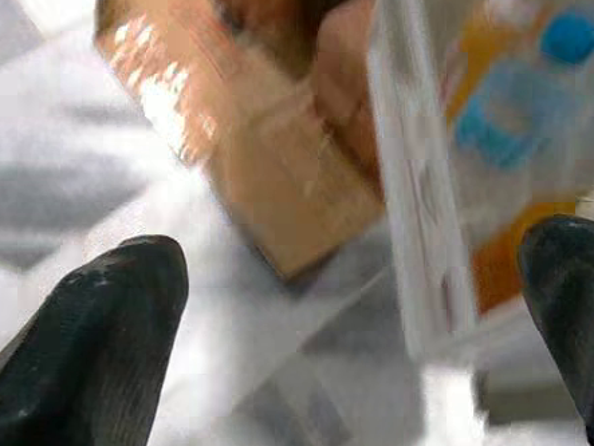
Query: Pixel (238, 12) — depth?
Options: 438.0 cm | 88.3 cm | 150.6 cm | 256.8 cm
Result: 88.3 cm
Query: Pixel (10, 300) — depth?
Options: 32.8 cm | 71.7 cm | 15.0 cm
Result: 71.7 cm
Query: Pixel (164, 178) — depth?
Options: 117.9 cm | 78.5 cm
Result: 78.5 cm
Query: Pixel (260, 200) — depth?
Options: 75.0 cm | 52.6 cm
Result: 75.0 cm
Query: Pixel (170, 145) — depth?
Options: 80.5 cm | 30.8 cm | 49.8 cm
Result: 80.5 cm
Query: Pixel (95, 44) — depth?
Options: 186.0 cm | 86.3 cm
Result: 86.3 cm
